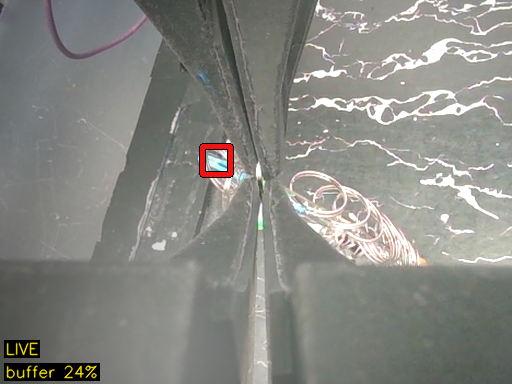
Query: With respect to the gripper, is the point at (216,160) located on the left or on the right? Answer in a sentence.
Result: Relative to the gripper, the point at (216,160) is on the left.
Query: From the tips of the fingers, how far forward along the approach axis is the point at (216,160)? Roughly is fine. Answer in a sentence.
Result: In the gripper's forward direction, the gap from the tips to the point at (216,160) measures 20 centimeters.
